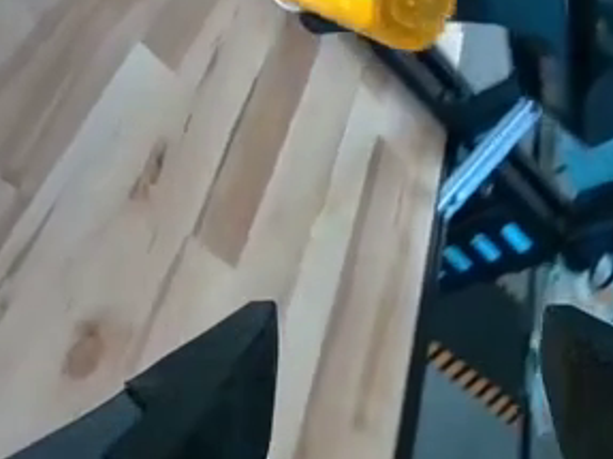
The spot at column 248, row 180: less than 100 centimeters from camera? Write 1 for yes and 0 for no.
1
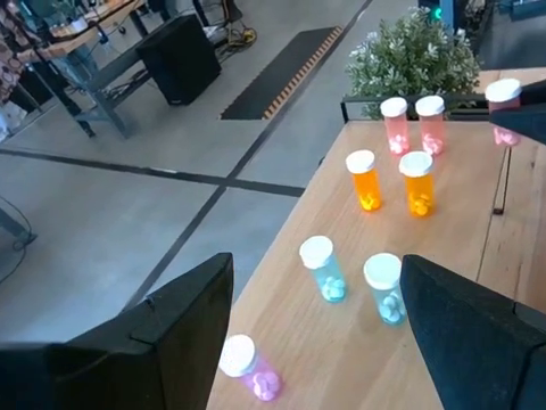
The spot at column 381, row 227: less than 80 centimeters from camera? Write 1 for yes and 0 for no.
1
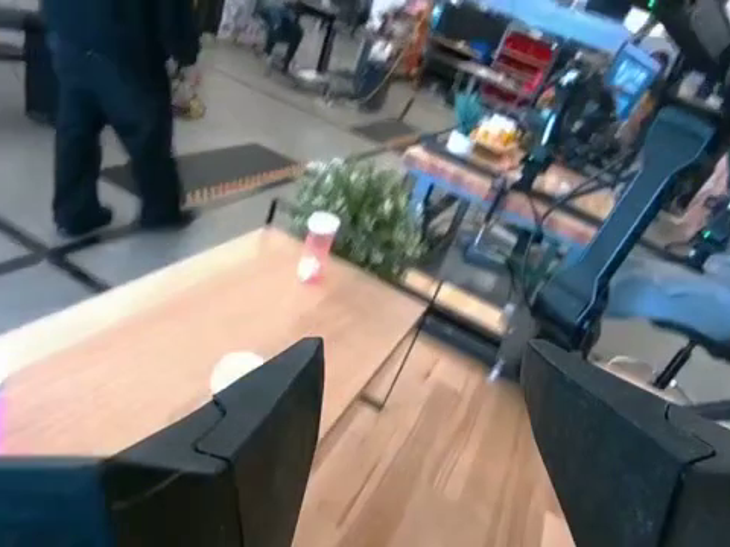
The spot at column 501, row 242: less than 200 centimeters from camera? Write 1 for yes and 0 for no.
0
